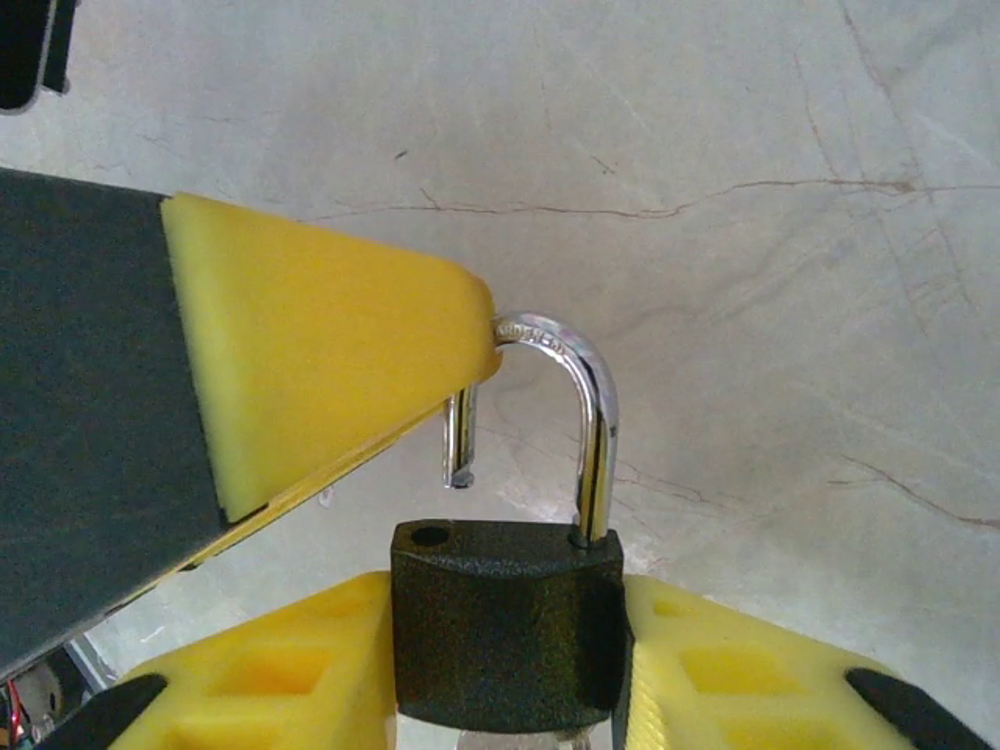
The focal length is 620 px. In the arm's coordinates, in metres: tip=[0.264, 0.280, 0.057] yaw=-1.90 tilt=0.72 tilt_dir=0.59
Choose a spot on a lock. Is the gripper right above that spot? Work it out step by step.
Lock: at (508, 608)
Going straight down, the gripper lands at: (502, 608)
Offset right in the picture ≈ 0.009 m
Offset up in the picture ≈ 0.006 m
Picture right, in the arm's axes = (cos(yaw), sin(yaw)) = (cos(-1.90), sin(-1.90)) = (-0.323, -0.946)
Picture up, in the arm's axes = (-sin(yaw), cos(yaw)) = (0.946, -0.323)
Move = offset right * picture right + offset up * picture up = 0.009 * (-0.323, -0.946) + 0.006 * (0.946, -0.323) = (0.003, -0.010) m
Target = tip + move = (0.264, 0.280) + (0.003, -0.010) = (0.267, 0.270) m
Length of the move = sqrt(0.003^2 + (-0.010)^2) = 0.010 m
Lined up (within 0.02 m)? 0.010 < 0.02, so yes
